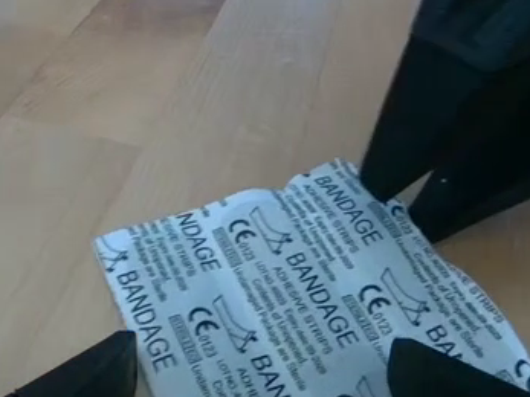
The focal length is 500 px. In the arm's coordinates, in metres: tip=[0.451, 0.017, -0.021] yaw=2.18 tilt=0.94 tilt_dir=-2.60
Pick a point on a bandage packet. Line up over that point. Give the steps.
Bandage packet: pixel (310, 342)
Going straight down, the gripper lands at: (262, 356)
Error right in the image ≈ 0.007 m
Error up in the image ≈ -0.005 m (measured in the arm's xy plane; from this camera angle, the point appears above the landing spot)
Image right, in the arm's axes = (cos(yaw), sin(yaw)) = (cos(2.18), sin(2.18)) = (-0.572, 0.820)
Image up, in the arm's axes = (-sin(yaw), cos(yaw)) = (-0.820, -0.572)
Move = error right · image right + error up · image up = 0.007 · (-0.572, 0.820) + (-0.005) · (-0.820, -0.572) = (0.000, 0.009) m
Goal = tip + move = (0.451, 0.017) + (0.000, 0.009) = (0.451, 0.026) m
Distance to move = √(0.000² + 0.009²) = 0.009 m
Lined up to begin with (within 0.02 m)? 0.009 < 0.02, so yes
